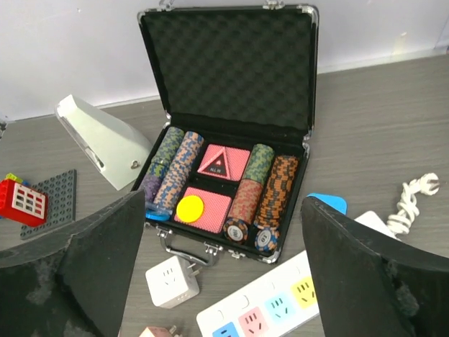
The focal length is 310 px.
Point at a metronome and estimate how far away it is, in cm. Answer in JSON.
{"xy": [105, 139], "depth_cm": 55.3}
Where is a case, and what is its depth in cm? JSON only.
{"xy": [239, 63], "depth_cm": 50.6}
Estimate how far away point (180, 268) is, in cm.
46.3
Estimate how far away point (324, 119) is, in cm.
58.1
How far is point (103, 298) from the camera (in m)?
0.102
